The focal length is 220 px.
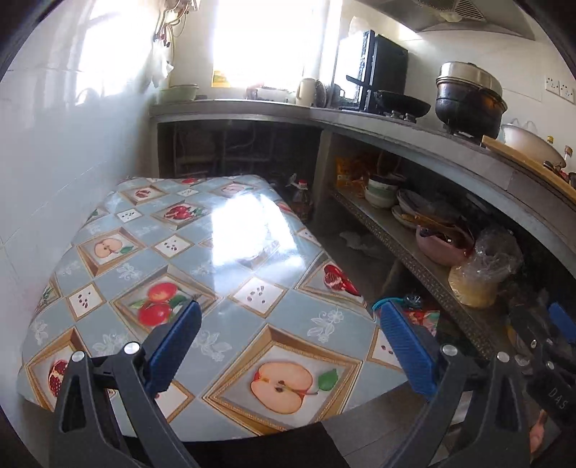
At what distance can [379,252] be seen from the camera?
3.978ft

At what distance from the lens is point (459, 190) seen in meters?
0.74

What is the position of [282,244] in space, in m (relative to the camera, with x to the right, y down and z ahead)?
(-0.010, 0.005, 0.427)

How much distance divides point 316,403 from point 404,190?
93.0cm

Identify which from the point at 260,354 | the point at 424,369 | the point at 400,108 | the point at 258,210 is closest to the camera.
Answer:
the point at 424,369

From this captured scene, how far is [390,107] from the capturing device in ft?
2.60

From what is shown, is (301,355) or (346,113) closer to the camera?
(301,355)

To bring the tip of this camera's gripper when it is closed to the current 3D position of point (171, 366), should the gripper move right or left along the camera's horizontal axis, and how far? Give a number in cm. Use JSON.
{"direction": "left", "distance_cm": 4.8}

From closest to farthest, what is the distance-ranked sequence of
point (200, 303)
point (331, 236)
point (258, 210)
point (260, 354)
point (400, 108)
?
point (260, 354) < point (200, 303) < point (258, 210) < point (400, 108) < point (331, 236)

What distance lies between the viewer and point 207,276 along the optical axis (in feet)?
1.10

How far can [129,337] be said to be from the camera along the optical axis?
21.1 cm

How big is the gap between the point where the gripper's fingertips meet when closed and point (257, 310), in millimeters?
175

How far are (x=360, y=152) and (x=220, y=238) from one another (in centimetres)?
102.4

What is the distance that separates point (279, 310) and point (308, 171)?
4.985ft

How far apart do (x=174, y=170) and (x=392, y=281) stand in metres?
1.61

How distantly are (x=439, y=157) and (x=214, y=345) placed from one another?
2.056ft

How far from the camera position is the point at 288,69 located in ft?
4.60

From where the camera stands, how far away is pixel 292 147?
153.0 cm

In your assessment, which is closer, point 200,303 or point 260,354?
point 260,354

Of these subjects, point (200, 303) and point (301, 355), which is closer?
point (301, 355)

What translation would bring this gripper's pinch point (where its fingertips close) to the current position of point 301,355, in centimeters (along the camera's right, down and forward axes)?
(1.6, 9.9, 10.8)

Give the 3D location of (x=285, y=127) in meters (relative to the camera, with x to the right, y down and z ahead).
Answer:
(-0.019, -0.800, 1.396)

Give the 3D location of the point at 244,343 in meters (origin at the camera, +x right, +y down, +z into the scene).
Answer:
(-0.052, 0.122, 0.245)

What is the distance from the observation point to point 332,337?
0.26 meters

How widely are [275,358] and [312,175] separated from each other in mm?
1586

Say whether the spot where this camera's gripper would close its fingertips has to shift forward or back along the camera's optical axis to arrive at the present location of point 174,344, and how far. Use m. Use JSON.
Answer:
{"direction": "back", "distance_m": 0.053}

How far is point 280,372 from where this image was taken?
0.22 meters
